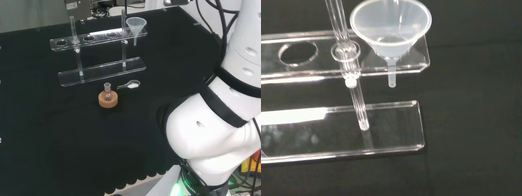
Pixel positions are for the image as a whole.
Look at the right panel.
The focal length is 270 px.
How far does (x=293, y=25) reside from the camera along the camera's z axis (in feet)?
2.22

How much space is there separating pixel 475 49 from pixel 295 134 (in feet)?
1.31

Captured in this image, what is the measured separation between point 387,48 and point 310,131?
26.0 centimetres

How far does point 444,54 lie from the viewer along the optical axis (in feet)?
1.93

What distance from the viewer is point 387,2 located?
1.083ft

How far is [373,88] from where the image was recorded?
0.54 meters

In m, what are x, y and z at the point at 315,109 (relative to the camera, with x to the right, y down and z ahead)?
(-0.139, 0.020, 0.511)

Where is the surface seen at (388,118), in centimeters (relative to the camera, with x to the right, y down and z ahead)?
(-0.5, 3.7, 48.9)

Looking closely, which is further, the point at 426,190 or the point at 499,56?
the point at 499,56

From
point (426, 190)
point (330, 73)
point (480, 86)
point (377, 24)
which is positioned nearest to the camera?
point (330, 73)

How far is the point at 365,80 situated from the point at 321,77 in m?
0.24

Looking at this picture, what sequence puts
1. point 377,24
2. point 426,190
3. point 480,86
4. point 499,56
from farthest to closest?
point 499,56 > point 480,86 > point 426,190 > point 377,24

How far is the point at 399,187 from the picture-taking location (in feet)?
1.35

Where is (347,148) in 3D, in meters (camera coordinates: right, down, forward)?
(-0.072, 0.084, 0.456)

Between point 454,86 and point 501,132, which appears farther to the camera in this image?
point 454,86

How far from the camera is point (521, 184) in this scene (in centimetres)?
40.7

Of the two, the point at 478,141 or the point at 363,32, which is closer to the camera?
the point at 363,32

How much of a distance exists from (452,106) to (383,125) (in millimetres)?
132

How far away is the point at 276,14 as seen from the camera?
2.315ft

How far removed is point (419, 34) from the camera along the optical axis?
28.4 centimetres

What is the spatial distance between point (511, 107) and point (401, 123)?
0.658 feet

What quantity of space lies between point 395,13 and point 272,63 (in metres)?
0.16

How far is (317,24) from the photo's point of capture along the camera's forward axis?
0.68 meters
